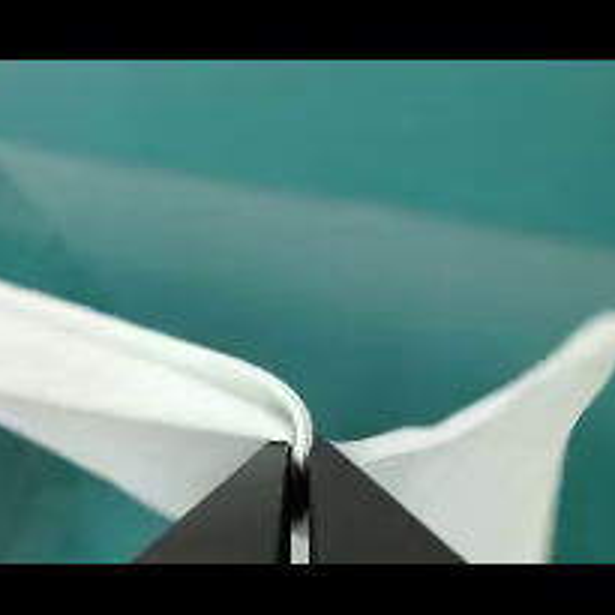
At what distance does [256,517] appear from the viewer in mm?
117

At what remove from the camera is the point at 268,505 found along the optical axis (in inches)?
4.85

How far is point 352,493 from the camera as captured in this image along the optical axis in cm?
12.8

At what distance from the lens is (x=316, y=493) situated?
5.13 inches

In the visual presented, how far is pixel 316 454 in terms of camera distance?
0.151 m

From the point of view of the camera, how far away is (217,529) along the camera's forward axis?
0.366 feet

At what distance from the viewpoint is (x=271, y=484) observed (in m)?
0.132

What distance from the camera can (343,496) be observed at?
0.419 feet

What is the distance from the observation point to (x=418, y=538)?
0.360 feet
